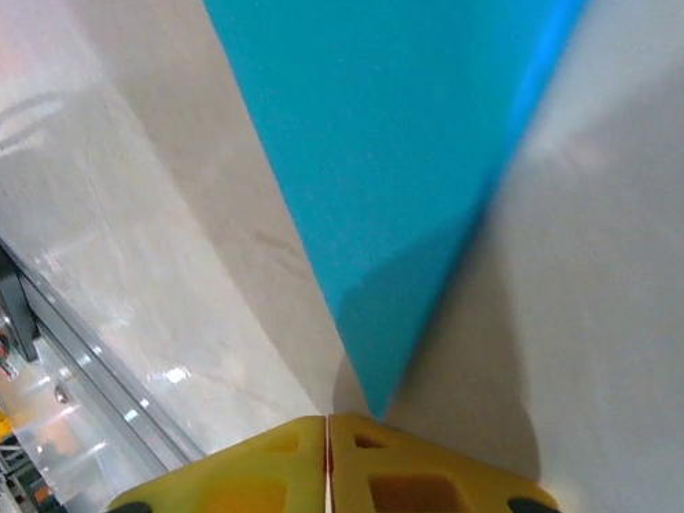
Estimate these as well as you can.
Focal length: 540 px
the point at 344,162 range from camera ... 6cm
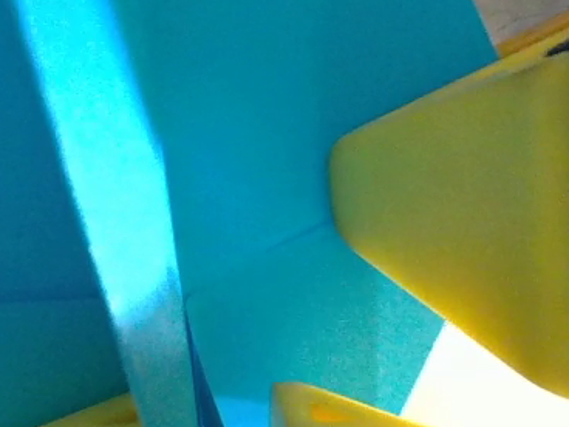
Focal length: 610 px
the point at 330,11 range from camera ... 9cm
